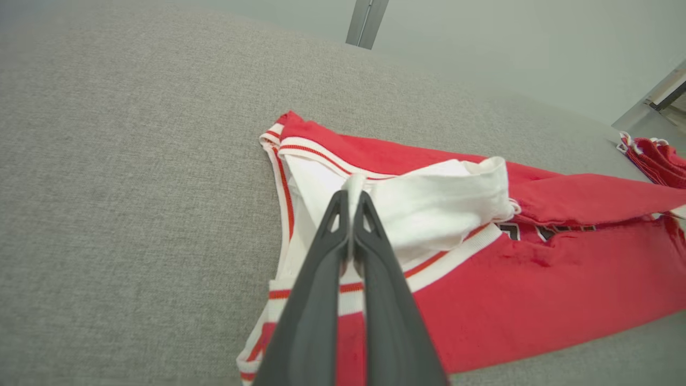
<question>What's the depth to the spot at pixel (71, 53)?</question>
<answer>Approximately 21.3 cm</answer>
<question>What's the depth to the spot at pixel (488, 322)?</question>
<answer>Approximately 15.6 cm</answer>
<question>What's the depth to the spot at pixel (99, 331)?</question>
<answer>Approximately 11.1 cm</answer>
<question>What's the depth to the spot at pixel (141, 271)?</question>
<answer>Approximately 12.8 cm</answer>
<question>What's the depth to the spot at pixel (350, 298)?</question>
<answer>Approximately 12.6 cm</answer>
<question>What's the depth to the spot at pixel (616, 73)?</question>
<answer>Approximately 76.0 cm</answer>
